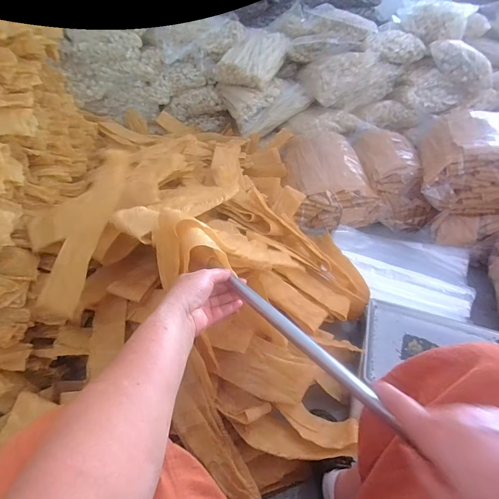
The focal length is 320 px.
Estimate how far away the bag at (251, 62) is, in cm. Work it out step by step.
Endpoints: (216, 64), (283, 63)
Actual size ≈ 32.2 cm
Size in the image = √((283 - 216)² + (64 - 63)²) = 67 px
Distance = focal length × actual size / size in the image = 320 × 32.2 / 67 = 153.8 cm
